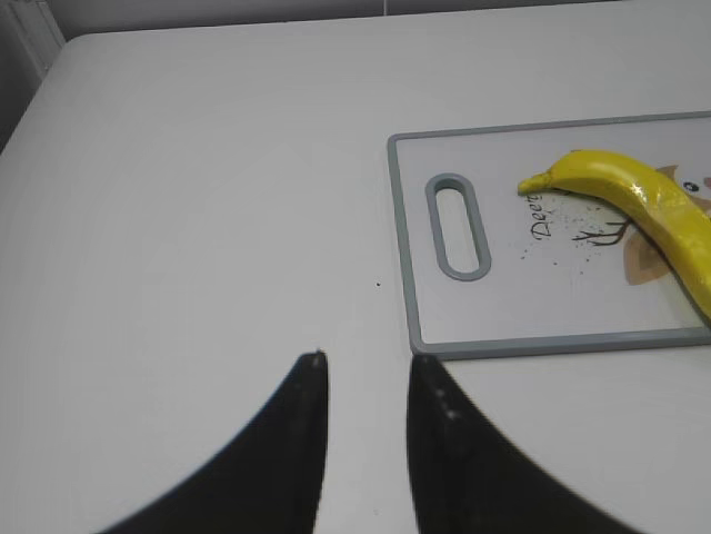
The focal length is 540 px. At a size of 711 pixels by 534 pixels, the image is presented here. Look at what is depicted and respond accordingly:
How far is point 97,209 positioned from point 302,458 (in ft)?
1.499

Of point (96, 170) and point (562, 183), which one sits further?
point (96, 170)

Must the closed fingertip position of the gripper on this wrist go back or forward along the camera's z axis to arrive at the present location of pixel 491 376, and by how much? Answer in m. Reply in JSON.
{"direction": "forward", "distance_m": 0.239}

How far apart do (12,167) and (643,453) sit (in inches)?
22.47

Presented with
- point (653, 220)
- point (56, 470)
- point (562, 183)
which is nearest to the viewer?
point (56, 470)

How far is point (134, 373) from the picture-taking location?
37.7cm

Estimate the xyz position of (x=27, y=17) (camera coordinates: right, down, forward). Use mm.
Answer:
(-374, -264, 621)

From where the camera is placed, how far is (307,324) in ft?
1.284

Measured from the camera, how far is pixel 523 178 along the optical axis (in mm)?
462

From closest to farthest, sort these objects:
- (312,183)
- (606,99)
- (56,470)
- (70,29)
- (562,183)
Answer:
(56,470) < (562,183) < (312,183) < (606,99) < (70,29)

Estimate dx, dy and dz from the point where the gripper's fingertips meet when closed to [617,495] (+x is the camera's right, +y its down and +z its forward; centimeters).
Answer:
(14.3, 10.5, 18.9)

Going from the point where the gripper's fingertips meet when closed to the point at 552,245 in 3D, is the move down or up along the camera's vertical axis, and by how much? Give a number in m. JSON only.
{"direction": "up", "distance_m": 0.037}

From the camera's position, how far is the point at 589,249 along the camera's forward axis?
41.0cm

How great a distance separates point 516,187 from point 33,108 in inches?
19.75

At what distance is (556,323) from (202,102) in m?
0.407

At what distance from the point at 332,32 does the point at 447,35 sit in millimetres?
131

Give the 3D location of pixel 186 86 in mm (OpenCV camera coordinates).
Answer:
(-184, -176, 587)

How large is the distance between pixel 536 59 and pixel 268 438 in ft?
1.885

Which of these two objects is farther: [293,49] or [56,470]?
[293,49]

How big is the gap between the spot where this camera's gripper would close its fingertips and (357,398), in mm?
243

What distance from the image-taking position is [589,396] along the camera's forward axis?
1.135 ft

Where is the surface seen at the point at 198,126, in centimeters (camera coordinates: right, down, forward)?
(-15.9, -12.3, 54.3)

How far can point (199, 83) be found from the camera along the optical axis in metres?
0.588

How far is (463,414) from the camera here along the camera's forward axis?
0.091 metres

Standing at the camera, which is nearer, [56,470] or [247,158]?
[56,470]

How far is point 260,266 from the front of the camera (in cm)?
42.7

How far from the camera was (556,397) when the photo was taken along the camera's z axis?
1.138 ft
